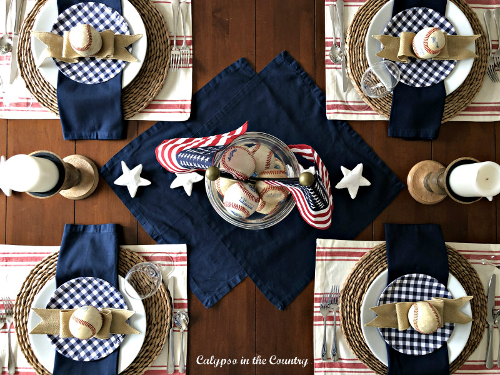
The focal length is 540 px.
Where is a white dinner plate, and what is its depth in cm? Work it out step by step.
Position in the image: (379, 340)
Edges: (361, 316), (471, 324)
Span in pixels = √((471 − 361)² + (324 − 316)²) = 110 px
Physical span ≈ 25.9 cm
Depth = focal length × physical span / span in pixels = 540 × 25.9 / 110 = 127.1 cm
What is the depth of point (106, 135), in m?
1.30
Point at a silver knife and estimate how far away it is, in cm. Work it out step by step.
Position in the image: (490, 322)
Edges: (489, 368), (491, 275)
Span in pixels = √((491 − 489)² + (368 − 275)²) = 93 px
Physical span ≈ 22.4 cm
Depth = focal length × physical span / span in pixels = 540 × 22.4 / 93 = 130.1 cm
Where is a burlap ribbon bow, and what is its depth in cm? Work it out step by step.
Position in the image: (72, 56)
Edges: (32, 34), (140, 37)
Span in pixels = √((140 − 32)² + (37 − 34)²) = 108 px
Physical span ≈ 25.4 cm
Depth = focal length × physical span / span in pixels = 540 × 25.4 / 108 = 127.0 cm
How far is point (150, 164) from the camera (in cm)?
132.1
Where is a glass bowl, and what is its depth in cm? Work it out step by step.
Position in the image: (256, 217)
Edges: (239, 225), (275, 137)
Span in pixels = √((275 − 239)² + (225 − 137)²) = 95 px
Physical span ≈ 20.6 cm
Depth = focal length × physical span / span in pixels = 540 × 20.6 / 95 = 117.1 cm
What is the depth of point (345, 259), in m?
1.31
